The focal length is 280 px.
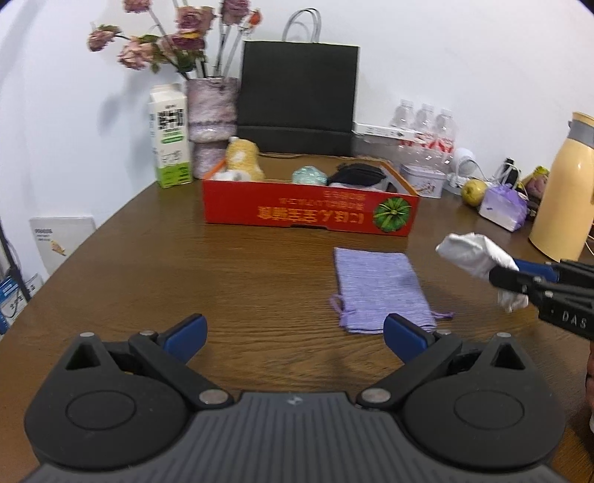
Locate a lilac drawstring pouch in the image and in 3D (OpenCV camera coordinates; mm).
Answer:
(378, 293), at (90, 50, 289)

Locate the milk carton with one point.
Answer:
(168,135)

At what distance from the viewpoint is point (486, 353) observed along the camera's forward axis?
0.071m

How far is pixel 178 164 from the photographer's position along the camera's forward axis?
1.836 feet

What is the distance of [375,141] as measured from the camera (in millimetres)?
566

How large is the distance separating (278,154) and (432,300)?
44.2 centimetres

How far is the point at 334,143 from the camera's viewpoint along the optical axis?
0.571 m

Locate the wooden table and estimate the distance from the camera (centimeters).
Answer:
(186,268), 31.7 centimeters

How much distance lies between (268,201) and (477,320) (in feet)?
1.043

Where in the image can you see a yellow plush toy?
[243,158]

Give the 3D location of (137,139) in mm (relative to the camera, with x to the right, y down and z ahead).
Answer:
(-455, -310, 658)

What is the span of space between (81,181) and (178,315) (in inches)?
32.07

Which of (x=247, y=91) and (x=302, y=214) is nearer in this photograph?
(x=302, y=214)

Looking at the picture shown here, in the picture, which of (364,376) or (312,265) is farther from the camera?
(312,265)

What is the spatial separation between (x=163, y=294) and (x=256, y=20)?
18.04 inches

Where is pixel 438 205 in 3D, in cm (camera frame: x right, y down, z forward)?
(32.4, -9.5, 56.6)

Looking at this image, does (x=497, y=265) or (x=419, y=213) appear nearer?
(x=497, y=265)

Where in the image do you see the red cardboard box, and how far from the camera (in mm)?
(307, 210), 400 mm

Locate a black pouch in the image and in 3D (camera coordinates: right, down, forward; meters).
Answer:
(358, 172), at (0.104, -0.123, 0.436)

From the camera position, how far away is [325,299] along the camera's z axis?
285 millimetres

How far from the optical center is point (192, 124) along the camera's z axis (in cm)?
53.9

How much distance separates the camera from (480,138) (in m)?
0.647

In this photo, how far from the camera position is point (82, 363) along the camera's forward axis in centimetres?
6.8
